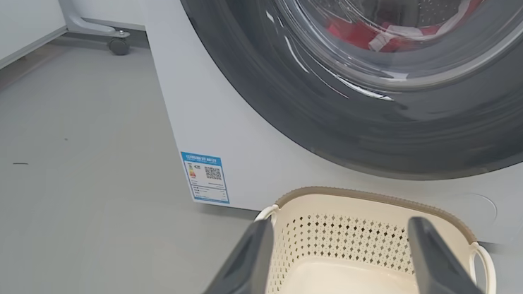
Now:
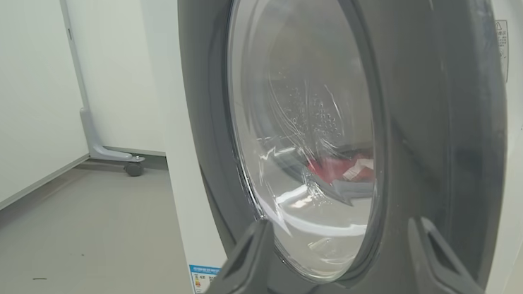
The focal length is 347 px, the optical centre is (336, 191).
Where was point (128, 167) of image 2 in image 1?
[112, 44]
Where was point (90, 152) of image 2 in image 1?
[67, 24]
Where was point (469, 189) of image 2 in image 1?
moved
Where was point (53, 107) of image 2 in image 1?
out of view
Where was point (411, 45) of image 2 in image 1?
out of view
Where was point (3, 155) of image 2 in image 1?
out of view
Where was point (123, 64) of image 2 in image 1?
out of view
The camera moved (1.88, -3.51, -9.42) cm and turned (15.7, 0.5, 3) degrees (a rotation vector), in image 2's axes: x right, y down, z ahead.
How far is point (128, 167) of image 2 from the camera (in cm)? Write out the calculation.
Match in image 1: (112, 44)
Lens distortion: too large to triangulate
Depth ≈ 123.3 cm
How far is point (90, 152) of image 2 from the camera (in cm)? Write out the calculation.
Match in image 1: (67, 24)
Lens distortion: too large to triangulate
Depth ≈ 119.1 cm
